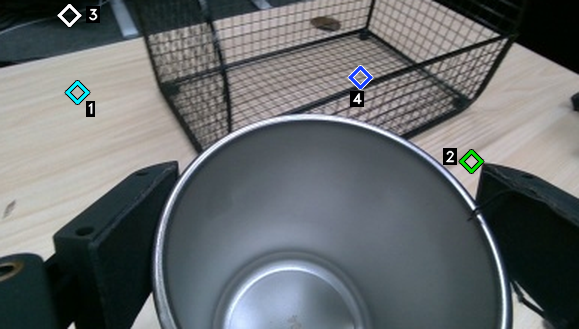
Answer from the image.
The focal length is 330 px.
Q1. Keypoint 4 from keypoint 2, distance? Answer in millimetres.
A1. Around 171 millimetres, point to point.

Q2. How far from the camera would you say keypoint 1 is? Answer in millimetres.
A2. It's 374 millimetres away.

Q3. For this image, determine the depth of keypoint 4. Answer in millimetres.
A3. Roughly 422 millimetres from the viewpoint.

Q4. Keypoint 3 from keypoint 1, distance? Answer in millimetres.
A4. Estimated: 1801 millimetres.

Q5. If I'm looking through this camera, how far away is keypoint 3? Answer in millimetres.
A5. 1747 millimetres, roughly.

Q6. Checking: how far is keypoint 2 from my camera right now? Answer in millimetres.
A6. Its depth is about 337 millimetres.

